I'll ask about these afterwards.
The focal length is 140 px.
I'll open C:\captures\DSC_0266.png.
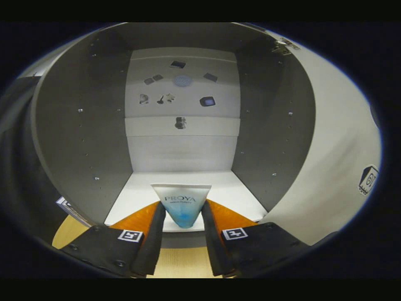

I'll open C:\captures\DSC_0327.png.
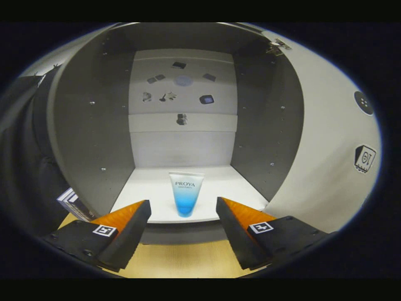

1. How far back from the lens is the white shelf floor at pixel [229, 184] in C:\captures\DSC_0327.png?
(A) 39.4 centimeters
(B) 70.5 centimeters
(A)
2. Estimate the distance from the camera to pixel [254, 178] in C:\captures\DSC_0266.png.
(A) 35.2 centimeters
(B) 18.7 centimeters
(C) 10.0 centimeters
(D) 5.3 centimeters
(A)
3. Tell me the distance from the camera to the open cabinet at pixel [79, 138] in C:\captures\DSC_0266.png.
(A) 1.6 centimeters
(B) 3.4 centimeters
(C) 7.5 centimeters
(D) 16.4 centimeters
(D)
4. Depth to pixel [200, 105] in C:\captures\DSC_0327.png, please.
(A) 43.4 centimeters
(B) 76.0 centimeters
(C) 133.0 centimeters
(A)
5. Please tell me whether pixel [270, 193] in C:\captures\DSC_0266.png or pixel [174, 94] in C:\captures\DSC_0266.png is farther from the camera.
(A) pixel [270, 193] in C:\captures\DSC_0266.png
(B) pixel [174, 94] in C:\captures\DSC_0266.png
(B)
